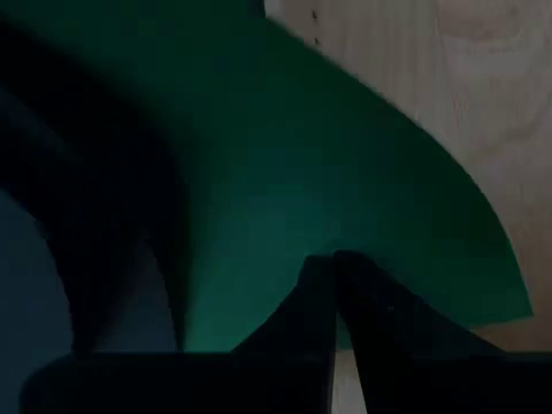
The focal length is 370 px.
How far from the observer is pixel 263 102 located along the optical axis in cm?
12.2

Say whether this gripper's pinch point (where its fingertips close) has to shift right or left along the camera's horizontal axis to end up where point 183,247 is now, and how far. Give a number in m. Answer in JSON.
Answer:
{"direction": "left", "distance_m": 0.049}

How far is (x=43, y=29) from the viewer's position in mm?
130

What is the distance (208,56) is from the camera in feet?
0.408

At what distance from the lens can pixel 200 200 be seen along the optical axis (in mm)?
125

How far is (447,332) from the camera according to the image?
0.060 metres

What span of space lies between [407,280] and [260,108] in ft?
0.234

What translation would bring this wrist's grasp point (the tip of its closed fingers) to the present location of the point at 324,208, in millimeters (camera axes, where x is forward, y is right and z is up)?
(10, -3, 18)

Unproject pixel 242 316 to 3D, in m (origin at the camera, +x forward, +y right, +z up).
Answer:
(0.123, -0.011, -0.036)

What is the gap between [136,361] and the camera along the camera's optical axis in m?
0.034

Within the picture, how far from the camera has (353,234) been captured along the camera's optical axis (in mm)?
116

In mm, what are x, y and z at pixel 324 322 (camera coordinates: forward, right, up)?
(66, 9, -20)

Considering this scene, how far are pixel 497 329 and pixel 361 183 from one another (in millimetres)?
59

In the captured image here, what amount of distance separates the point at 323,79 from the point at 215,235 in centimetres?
6.1

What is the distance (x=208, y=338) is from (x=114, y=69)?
0.311 ft

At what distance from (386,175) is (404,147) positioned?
10mm

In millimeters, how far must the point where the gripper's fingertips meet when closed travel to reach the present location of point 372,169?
34

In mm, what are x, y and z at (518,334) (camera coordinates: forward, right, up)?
(102, 70, -37)

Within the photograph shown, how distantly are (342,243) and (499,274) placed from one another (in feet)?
0.156

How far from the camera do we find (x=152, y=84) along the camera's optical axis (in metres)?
0.127

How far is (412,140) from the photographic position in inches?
4.48
